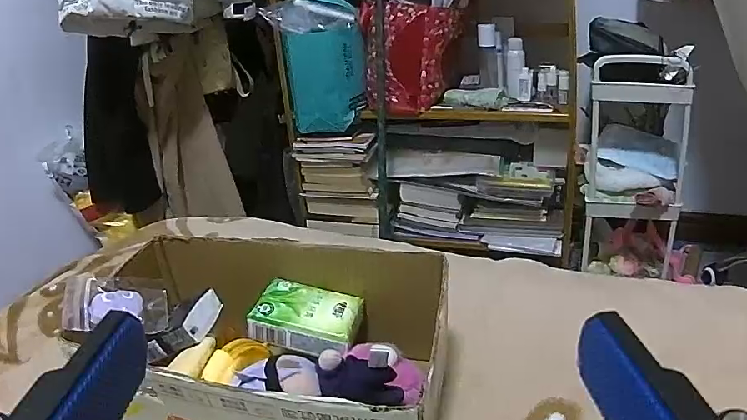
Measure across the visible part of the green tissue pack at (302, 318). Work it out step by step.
True size ≈ 7.8 cm
Edge pixels: (252, 306), (358, 332)
Size in pixels = √((358 - 252)² + (332 - 306)²) = 109 px
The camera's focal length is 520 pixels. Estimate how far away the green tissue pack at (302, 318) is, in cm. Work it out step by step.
Depth = focal length · true size / size in pixels = 520 · 7.8 / 109 = 37.2 cm
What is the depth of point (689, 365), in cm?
34.3
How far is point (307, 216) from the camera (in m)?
1.322
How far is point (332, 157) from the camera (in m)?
1.221
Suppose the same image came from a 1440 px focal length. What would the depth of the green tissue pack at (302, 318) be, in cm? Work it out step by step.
Depth = focal length · true size / size in pixels = 1440 · 7.8 / 109 = 103.0 cm
